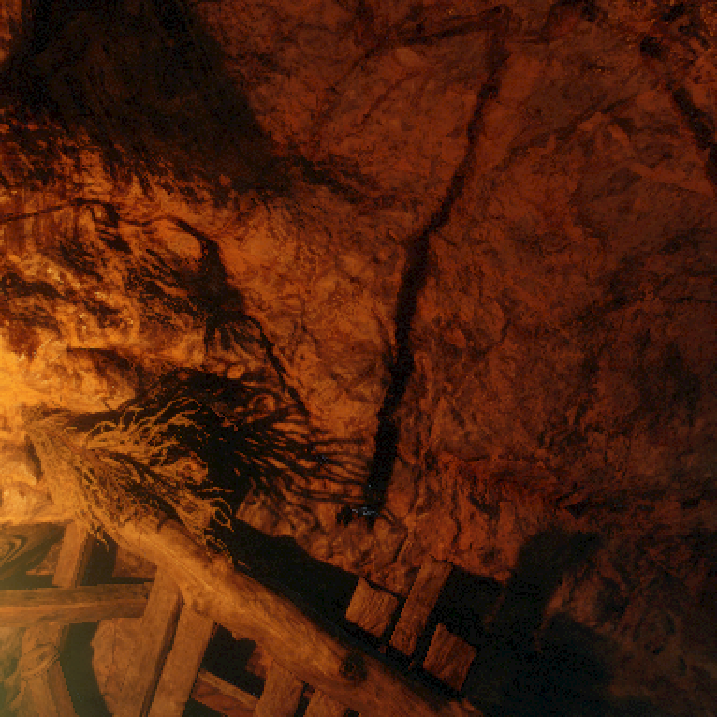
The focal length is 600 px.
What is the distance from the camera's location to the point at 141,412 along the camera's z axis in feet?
12.3

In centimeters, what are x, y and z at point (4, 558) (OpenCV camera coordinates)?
(-229, 128, 378)

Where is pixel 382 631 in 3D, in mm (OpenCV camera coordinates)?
(119, 1588, 3698)

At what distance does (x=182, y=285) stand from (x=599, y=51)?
271cm

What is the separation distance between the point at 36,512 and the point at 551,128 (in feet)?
12.9

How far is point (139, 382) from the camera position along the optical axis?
3701mm

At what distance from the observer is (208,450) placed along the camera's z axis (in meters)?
4.18

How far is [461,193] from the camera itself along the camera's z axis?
141 inches

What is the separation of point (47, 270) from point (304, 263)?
1.52 meters

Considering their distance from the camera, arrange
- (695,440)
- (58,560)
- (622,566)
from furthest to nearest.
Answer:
(58,560), (622,566), (695,440)

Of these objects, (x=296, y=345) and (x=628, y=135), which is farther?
(x=296, y=345)

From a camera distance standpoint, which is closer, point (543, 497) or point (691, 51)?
point (691, 51)

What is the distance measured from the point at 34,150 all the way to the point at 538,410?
3134 mm

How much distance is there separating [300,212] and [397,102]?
883mm

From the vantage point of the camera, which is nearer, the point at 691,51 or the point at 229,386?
the point at 691,51

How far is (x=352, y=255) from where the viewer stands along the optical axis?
3632 mm

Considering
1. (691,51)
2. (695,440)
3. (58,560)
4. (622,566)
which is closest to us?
(691,51)

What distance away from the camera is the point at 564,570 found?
3.95m

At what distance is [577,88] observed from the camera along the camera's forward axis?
3.28 metres

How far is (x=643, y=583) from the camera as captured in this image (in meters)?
3.91

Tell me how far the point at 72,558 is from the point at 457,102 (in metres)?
3.97

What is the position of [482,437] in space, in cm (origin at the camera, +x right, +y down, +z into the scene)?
(73, 46, 377)

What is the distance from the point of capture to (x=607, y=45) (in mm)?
3182
